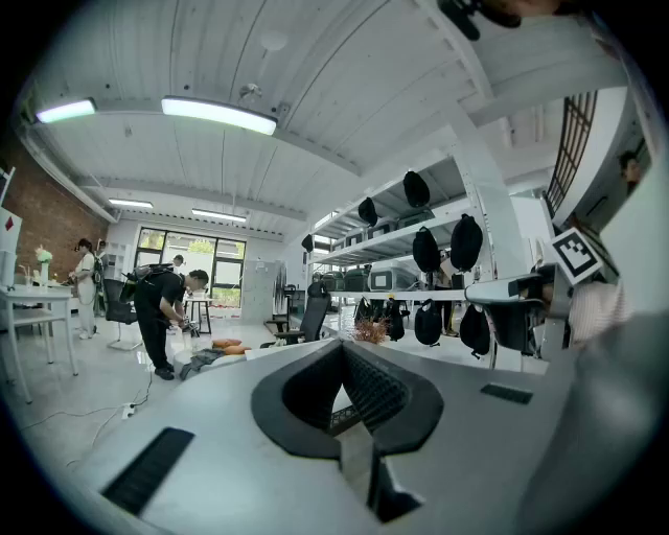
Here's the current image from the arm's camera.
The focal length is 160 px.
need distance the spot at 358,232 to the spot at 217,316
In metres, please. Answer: approx. 4.31 m
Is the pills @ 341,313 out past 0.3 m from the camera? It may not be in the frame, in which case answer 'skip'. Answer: skip
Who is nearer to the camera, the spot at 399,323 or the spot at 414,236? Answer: the spot at 399,323
